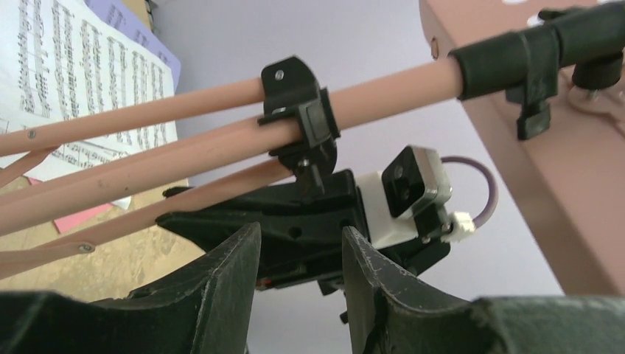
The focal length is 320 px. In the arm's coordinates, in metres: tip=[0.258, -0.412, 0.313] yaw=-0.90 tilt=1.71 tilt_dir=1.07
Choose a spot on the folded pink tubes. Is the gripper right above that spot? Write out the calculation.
Folded pink tubes: pixel (184, 141)
Spot straight below the gripper: left of the image
Offset right in the image ≈ -0.055 m, after correcting for the viewing angle (in raw pixels, the point is right of the landing spot)
Offset up in the image ≈ 0.010 m
Image right, in the arm's axes = (cos(yaw), sin(yaw)) = (cos(-0.90), sin(-0.90)) = (0.622, -0.783)
Image up, in the arm's axes = (-sin(yaw), cos(yaw)) = (0.783, 0.622)
Move = offset right × image right + offset up × image up = -0.055 × (0.622, -0.783) + 0.010 × (0.783, 0.622) = (-0.026, 0.049) m
Goal = tip + move = (0.258, -0.412) + (-0.026, 0.049) = (0.232, -0.363) m
Length of the move = √((-0.026)² + 0.049²) = 0.055 m
Lined up (within 0.02 m)? 0.055 ≥ 0.02, so no
